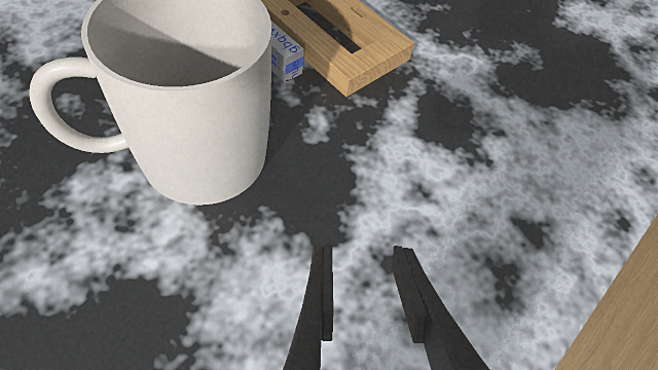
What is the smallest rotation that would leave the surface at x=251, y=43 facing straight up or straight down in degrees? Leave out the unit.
89
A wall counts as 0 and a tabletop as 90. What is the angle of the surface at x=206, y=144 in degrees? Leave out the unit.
1
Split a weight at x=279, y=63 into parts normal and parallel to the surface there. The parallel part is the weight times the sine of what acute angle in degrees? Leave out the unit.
90
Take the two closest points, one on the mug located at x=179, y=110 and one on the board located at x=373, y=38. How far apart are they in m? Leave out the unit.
0.074
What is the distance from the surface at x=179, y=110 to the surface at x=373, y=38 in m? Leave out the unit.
0.215
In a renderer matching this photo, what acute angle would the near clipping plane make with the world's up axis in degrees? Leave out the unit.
56
